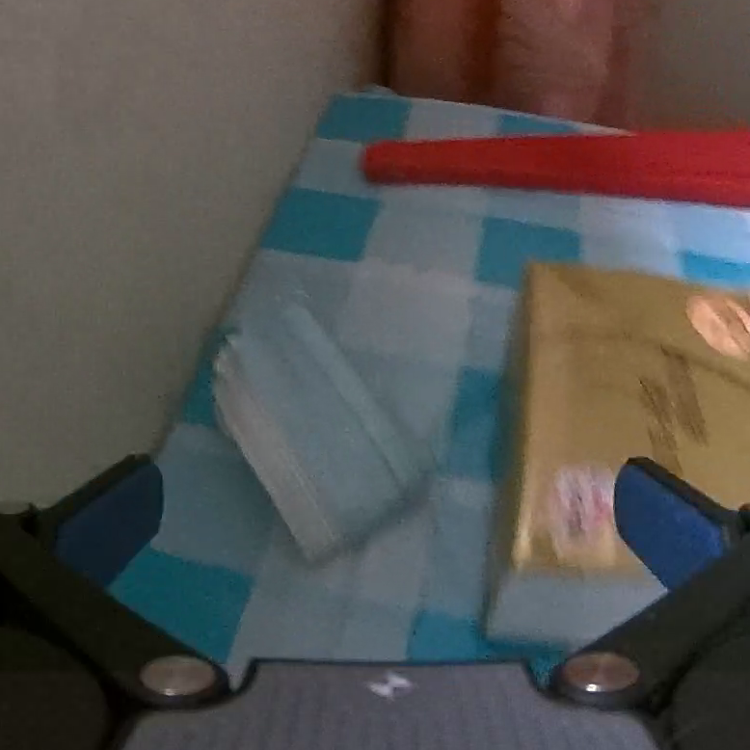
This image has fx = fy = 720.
**If a box is put right beside the red folded fan on its right-hand side in the picture, is it horizontally closer to the folded blue face mask than the red folded fan is?**
no

**If fog creeps into the image from the top edge, which of the gold tissue pack or the red folded fan is swallowed first?**
the red folded fan

**Two claims: the red folded fan is to the left of the folded blue face mask, or the red folded fan is to the right of the folded blue face mask, from the camera's view. Which direction appears in the true claim: left or right?**
right

**Which would a tape measure from the camera show a bigger reading for, the red folded fan or the gold tissue pack?**
the red folded fan

**With a depth crop keeping only points closer than some threshold, which of the red folded fan or the folded blue face mask could be kept while the other is removed?**
the folded blue face mask

